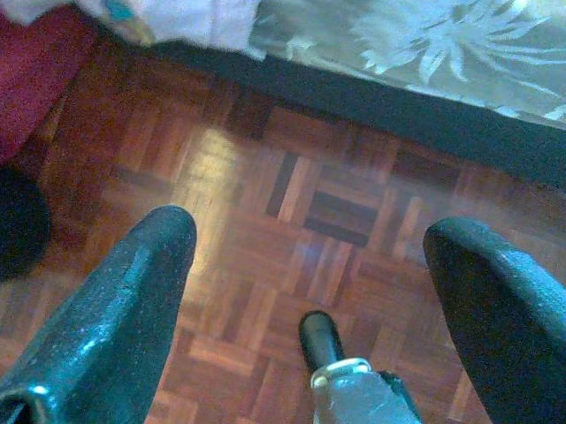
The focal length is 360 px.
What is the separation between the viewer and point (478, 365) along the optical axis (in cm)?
7.7

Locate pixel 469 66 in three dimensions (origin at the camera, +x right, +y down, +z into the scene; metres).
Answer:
(0.189, -0.148, 0.362)

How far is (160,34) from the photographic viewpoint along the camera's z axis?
1.160 ft

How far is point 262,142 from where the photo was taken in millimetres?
674

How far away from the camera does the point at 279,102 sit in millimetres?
673

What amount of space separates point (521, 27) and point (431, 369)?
58.8 cm

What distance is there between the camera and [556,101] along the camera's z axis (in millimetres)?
372

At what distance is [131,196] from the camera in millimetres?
682

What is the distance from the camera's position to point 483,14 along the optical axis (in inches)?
11.63

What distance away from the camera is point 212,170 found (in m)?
0.676

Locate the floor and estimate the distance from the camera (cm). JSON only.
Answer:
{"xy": [293, 221], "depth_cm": 67.3}

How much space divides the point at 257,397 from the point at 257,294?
194 mm

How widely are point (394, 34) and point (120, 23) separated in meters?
0.306

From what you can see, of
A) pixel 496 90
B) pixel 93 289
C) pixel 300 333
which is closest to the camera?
pixel 93 289

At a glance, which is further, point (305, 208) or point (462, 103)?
point (305, 208)

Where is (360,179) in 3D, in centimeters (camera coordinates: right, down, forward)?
(14.3, -5.8, 67.2)

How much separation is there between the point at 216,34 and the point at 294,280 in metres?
0.446

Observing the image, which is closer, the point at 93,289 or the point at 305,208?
the point at 93,289
